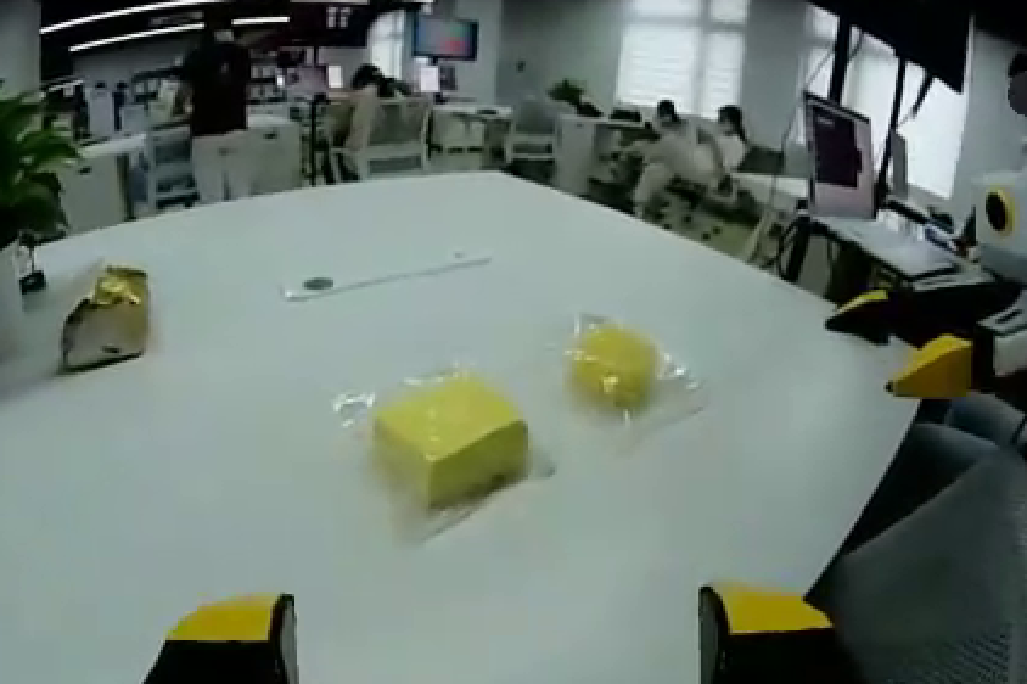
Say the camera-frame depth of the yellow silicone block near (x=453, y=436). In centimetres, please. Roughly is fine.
~33 cm

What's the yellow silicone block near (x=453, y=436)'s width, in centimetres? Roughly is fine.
~10 cm

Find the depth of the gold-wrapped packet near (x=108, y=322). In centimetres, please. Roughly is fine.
~42 cm

